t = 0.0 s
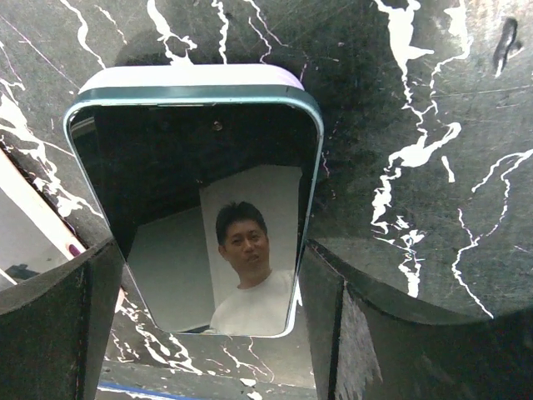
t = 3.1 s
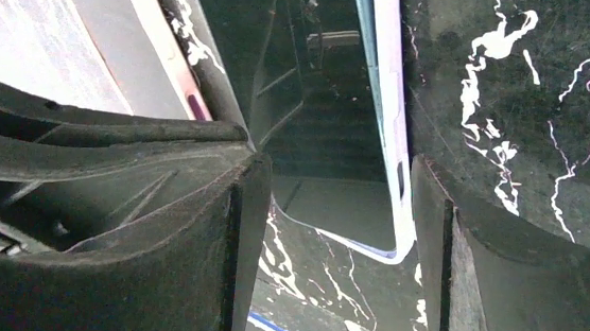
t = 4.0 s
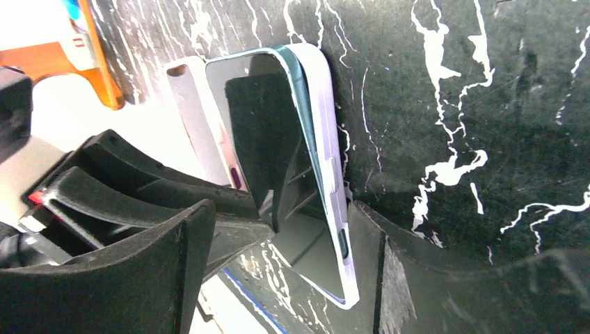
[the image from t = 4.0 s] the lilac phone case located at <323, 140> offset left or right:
0.020 meters right.
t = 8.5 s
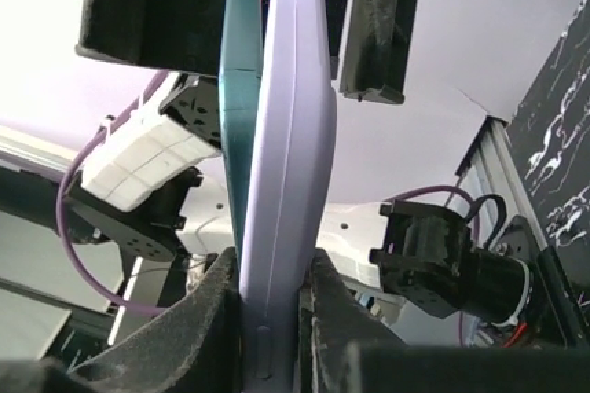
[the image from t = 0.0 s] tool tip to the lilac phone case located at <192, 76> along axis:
0.012 meters.
